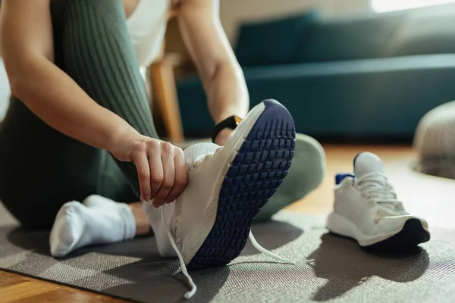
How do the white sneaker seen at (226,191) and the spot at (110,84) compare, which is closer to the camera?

the white sneaker seen at (226,191)

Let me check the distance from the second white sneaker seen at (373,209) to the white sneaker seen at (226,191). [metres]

around 0.34 m

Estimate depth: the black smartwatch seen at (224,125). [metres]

around 1.32 m

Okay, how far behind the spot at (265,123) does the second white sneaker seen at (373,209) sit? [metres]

around 0.25 m

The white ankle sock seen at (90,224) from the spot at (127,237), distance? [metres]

around 0.10 m

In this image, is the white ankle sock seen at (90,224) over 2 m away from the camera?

no

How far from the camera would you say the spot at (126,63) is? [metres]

around 1.27 m

